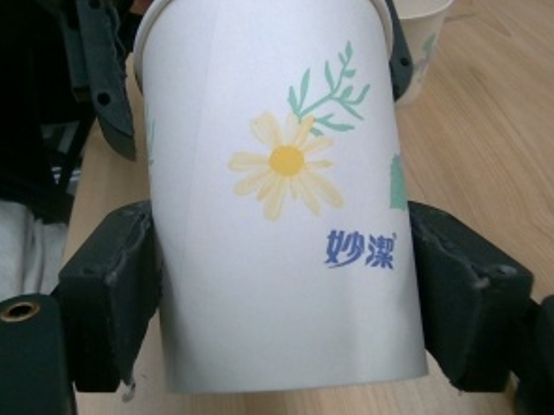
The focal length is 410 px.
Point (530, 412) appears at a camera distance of 67 mm.
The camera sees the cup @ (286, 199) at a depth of 77 mm.
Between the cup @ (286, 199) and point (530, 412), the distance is 51 mm.
